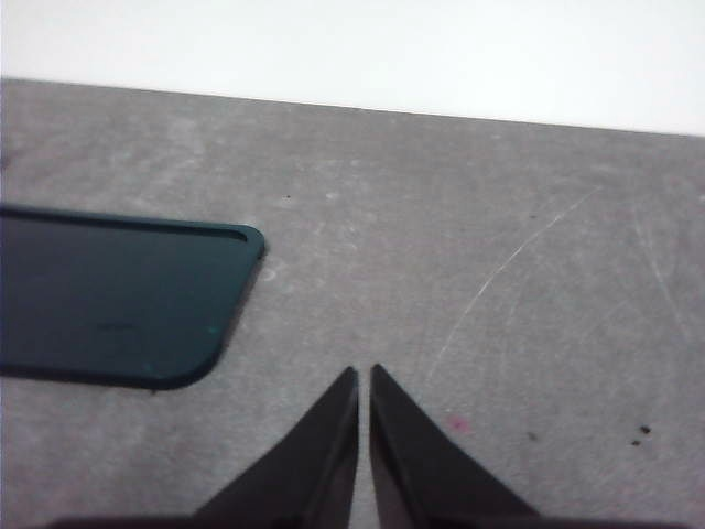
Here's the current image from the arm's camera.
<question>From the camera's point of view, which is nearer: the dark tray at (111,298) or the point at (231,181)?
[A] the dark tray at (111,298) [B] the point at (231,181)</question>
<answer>[A] the dark tray at (111,298)</answer>
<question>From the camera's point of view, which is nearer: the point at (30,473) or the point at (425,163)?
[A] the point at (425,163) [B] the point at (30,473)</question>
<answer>[B] the point at (30,473)</answer>
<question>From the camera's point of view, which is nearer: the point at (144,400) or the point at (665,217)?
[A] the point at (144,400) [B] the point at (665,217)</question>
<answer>[A] the point at (144,400)</answer>
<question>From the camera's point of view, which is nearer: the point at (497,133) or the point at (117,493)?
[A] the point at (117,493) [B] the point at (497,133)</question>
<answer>[A] the point at (117,493)</answer>
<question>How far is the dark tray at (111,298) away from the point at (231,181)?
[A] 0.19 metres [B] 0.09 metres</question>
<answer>[A] 0.19 metres</answer>
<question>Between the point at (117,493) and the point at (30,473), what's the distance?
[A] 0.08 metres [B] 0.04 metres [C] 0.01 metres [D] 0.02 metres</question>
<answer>[B] 0.04 metres</answer>
